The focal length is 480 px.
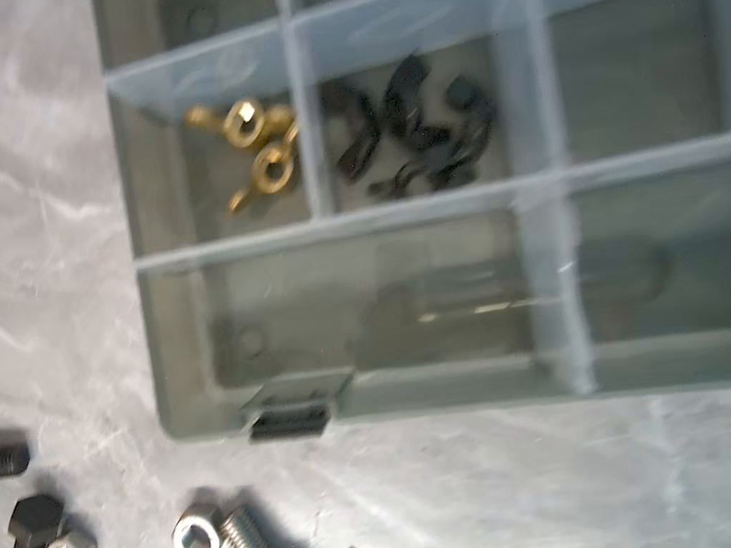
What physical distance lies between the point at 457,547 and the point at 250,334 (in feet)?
0.422

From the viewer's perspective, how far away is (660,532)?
0.212 metres

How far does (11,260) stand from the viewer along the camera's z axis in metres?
0.230

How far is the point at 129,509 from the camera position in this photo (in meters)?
0.227

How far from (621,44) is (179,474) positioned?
0.844ft

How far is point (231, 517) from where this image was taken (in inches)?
8.31

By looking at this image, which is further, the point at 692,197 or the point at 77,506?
the point at 77,506

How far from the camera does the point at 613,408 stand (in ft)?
0.698

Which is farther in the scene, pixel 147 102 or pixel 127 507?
pixel 127 507

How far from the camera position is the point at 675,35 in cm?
20.8

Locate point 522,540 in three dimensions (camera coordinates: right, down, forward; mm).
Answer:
(65, 107, 215)

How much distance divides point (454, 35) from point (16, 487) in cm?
30.3

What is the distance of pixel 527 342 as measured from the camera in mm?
212

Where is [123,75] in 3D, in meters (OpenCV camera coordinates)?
(-0.088, -0.067, 0.166)

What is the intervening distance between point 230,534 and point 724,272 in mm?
224

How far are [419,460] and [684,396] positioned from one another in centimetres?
10.4

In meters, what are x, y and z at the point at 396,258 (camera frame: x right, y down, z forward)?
(0.011, -0.006, 0.216)

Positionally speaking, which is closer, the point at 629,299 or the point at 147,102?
the point at 147,102

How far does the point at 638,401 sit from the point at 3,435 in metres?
0.312

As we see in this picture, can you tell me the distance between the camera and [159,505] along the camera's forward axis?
0.226m

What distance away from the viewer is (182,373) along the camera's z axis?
0.195 m
